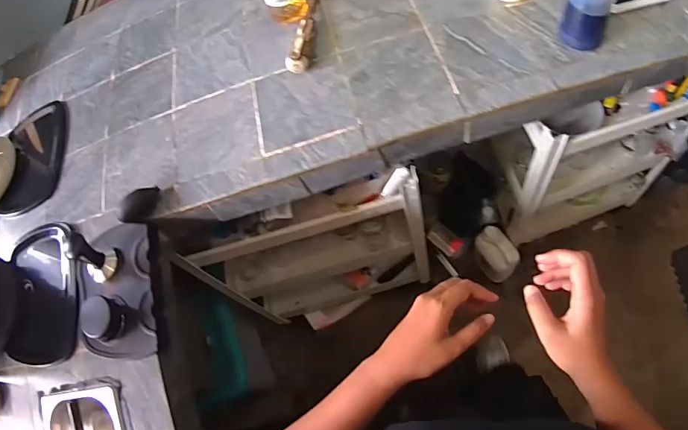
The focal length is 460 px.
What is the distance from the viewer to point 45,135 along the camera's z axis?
1.029 metres

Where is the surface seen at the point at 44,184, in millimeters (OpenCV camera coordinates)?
(-583, -40, 745)

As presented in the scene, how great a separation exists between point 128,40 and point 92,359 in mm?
637

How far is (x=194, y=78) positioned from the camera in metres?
0.751

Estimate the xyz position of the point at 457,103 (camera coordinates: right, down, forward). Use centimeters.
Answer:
(16.0, -15.8, 62.2)

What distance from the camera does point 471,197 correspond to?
1.329 metres

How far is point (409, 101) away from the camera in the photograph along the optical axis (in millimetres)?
644

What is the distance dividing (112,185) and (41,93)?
40.9cm

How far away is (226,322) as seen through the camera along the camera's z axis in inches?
45.04

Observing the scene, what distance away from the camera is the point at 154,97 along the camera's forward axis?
74.9 cm

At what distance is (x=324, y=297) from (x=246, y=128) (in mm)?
805

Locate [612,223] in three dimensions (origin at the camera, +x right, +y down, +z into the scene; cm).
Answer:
(92.9, 5.0, 139.7)

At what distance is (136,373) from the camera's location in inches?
22.38

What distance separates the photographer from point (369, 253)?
1.177 m

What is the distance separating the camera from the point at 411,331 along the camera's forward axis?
41.6 cm
